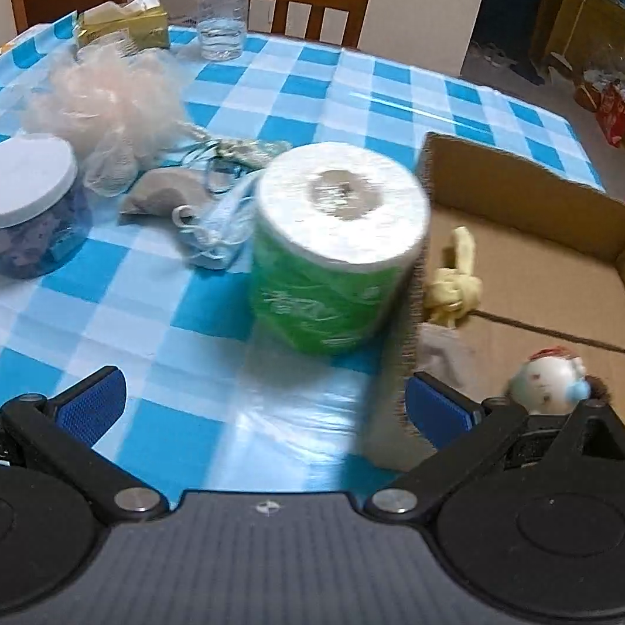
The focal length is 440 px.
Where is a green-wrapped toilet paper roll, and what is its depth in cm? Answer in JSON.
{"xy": [335, 252], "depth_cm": 21.4}
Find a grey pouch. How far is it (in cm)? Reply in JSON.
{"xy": [160, 199], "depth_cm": 33.7}
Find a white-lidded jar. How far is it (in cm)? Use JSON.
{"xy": [19, 205], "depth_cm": 26.0}
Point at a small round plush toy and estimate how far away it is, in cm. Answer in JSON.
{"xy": [549, 378], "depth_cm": 22.1}
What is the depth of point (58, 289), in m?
0.304
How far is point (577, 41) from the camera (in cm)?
251.7
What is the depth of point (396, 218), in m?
0.231
